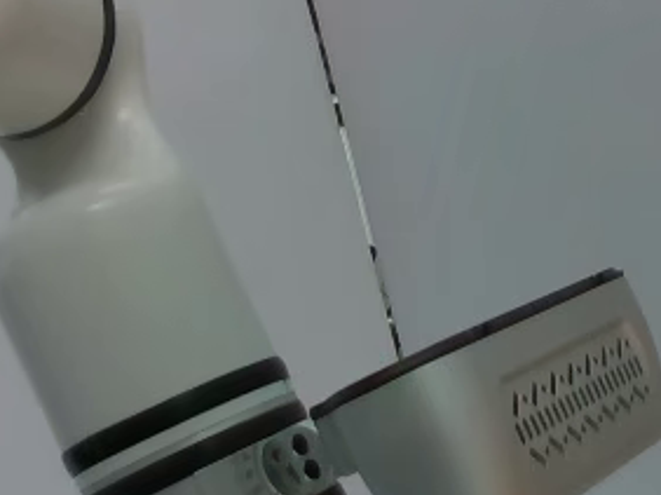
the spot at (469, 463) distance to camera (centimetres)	33.3
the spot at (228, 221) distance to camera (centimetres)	98.6
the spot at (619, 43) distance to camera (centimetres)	75.2
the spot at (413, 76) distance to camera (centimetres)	93.5
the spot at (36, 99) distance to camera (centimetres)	36.3
